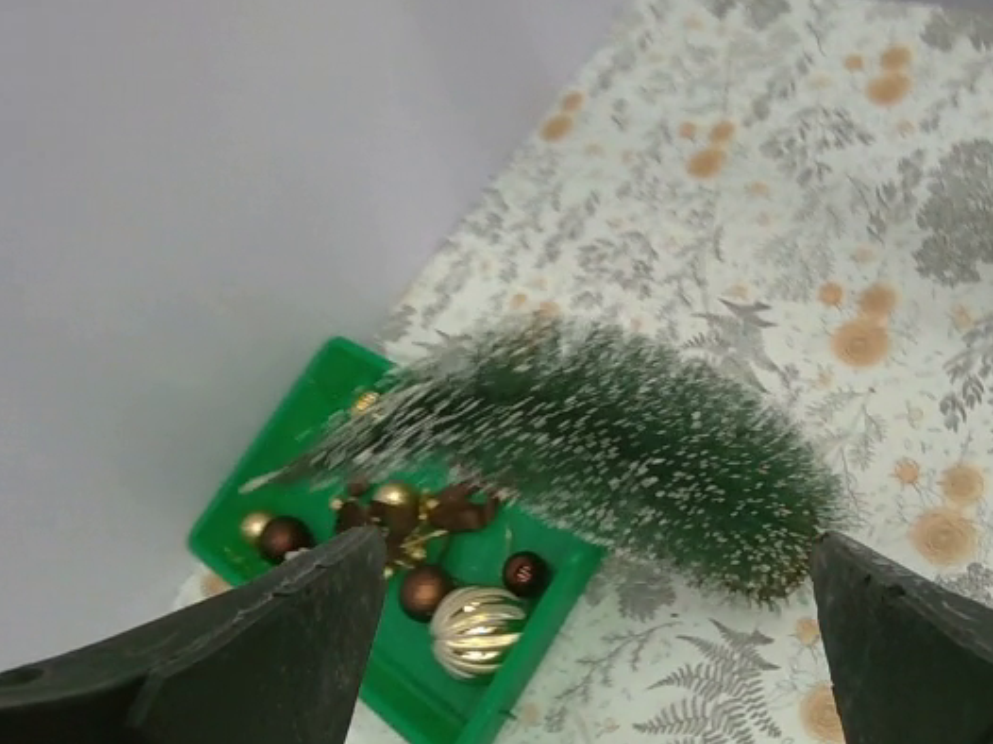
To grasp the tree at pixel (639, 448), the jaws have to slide right.
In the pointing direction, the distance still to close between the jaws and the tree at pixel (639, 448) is 11.6 cm.
